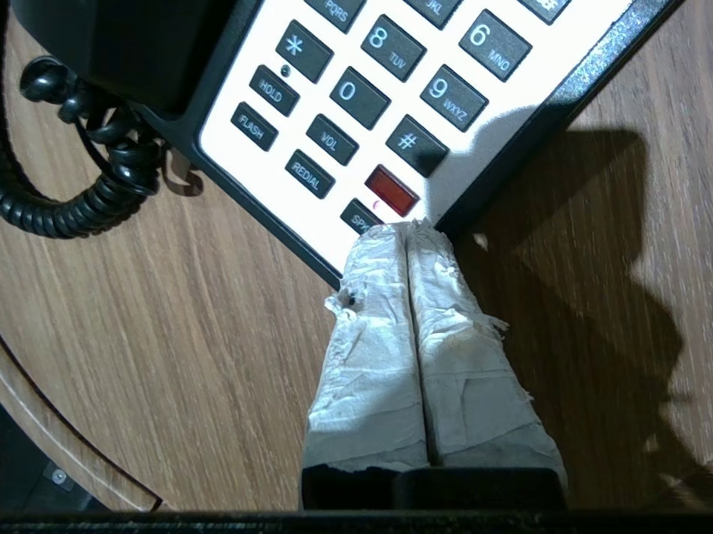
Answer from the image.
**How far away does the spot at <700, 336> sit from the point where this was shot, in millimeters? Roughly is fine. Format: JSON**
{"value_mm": 150}

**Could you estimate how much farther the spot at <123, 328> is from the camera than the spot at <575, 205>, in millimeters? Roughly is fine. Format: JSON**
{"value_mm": 63}

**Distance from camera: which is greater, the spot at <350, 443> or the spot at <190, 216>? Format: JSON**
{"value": "spot at <190, 216>"}

